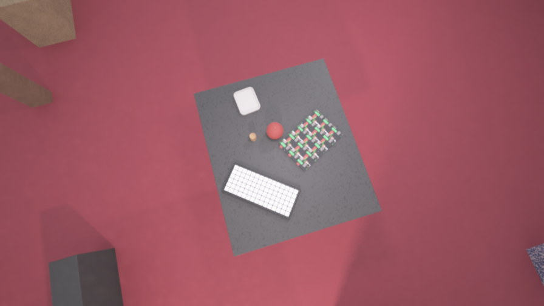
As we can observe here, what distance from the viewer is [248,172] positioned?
1146 mm

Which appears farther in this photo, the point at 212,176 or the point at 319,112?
the point at 212,176

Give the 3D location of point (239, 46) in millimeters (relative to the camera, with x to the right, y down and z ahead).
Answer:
(-246, -808, 2083)

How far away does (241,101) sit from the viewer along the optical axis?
1236 millimetres

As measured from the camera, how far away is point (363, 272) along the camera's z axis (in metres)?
1.70

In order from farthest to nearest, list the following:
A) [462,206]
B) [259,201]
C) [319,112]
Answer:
[462,206]
[319,112]
[259,201]

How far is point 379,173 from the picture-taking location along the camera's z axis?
6.050ft

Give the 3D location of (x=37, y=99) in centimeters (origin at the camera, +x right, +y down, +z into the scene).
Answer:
(-162.5, -37.2, 190.2)

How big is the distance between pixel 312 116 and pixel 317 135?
0.09m

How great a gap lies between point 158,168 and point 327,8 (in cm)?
175.3

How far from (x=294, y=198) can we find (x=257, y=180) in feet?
0.55

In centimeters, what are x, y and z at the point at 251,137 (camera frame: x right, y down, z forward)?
(-8.9, -6.6, 116.3)

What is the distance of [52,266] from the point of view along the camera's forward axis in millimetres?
1390

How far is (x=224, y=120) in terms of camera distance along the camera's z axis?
121.9cm

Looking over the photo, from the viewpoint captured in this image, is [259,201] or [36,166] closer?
[259,201]

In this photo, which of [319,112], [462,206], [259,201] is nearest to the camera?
[259,201]

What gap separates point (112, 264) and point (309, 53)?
193.8 centimetres

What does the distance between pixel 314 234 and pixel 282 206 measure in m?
0.75

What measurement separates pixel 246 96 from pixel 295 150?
0.33 meters

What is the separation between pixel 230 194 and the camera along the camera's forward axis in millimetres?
1129

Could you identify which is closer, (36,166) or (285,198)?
(285,198)

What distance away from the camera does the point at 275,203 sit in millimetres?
1115

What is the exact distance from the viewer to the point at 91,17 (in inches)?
84.81
